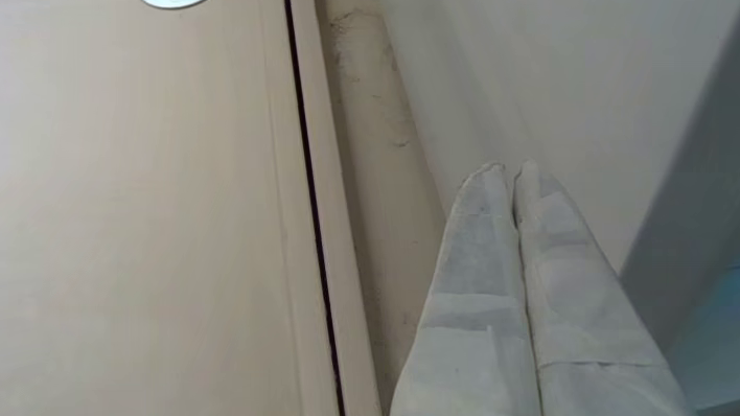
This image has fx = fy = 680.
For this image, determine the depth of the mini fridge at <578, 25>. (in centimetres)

17.4 centimetres

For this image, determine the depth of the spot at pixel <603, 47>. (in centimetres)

16.2 centimetres

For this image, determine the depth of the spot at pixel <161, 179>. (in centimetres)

43.6 centimetres

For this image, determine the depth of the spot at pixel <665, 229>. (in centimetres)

16.0 centimetres

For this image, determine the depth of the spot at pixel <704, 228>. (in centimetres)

16.3 centimetres

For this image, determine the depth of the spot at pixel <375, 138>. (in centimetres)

43.0 centimetres

